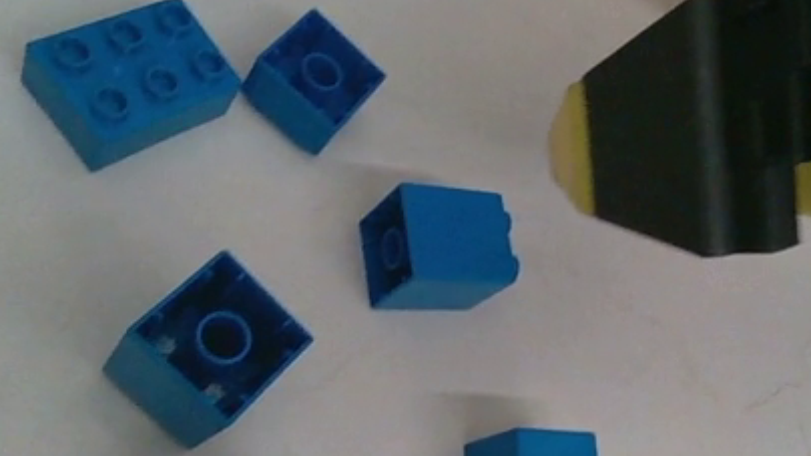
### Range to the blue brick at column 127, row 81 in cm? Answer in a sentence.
The photo places the blue brick at column 127, row 81 at a depth of 22 cm.

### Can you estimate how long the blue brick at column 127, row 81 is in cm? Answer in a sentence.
Physically, the blue brick at column 127, row 81 is about 5 cm in length.

